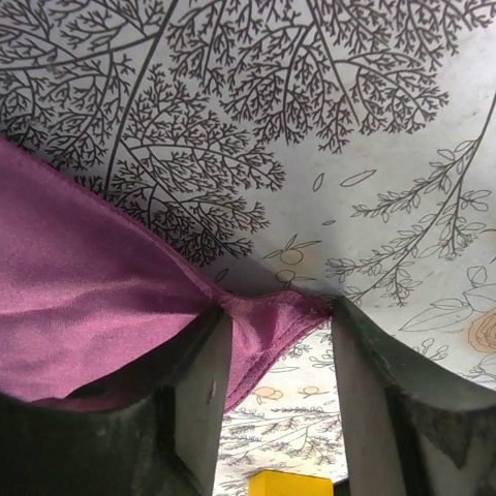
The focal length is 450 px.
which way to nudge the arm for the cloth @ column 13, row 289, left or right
left
